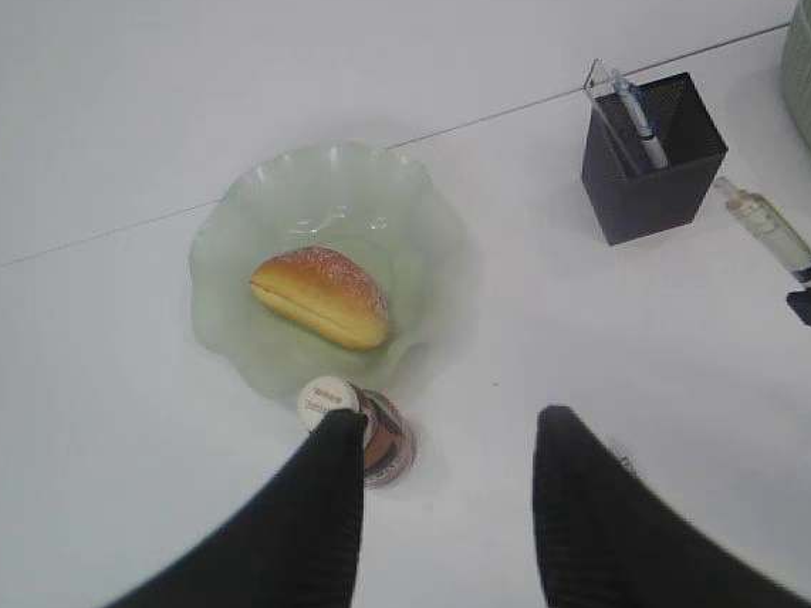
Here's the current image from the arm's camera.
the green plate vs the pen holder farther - The green plate.
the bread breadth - 0.059 m.
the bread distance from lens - 0.519 m.
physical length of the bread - 0.104 m.
